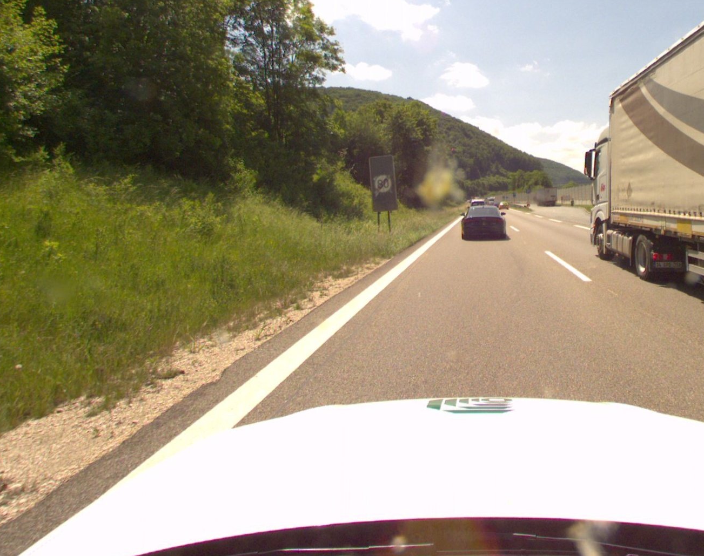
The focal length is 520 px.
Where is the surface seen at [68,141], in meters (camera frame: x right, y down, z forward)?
(-7.88, -4.00, 16.78)

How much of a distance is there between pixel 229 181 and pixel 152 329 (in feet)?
46.8

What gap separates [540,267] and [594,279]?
78.4 inches

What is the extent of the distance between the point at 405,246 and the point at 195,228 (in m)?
6.86

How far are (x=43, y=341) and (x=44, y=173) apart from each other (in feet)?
32.6

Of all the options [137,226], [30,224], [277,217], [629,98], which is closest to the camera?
[629,98]

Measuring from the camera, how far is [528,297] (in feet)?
26.6

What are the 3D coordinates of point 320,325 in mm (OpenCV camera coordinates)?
(-315, 560, 6954)

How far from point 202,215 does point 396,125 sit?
53.7 metres

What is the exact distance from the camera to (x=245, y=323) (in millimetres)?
7681

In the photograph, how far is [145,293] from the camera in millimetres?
9256

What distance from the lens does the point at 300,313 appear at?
8.05 m

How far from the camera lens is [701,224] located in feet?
21.5

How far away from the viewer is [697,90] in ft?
21.0

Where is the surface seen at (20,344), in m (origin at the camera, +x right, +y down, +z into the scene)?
(-3.37, 0.62, 6.59)

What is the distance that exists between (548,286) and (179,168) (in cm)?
1863

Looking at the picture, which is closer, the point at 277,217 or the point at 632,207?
the point at 632,207

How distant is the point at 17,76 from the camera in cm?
1312

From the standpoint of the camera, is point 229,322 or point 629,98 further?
point 629,98

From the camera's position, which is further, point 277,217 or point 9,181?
point 277,217

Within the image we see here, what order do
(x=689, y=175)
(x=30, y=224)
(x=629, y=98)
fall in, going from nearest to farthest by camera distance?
(x=689, y=175) < (x=629, y=98) < (x=30, y=224)

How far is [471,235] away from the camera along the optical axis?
20721mm

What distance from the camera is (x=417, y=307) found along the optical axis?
7.72m
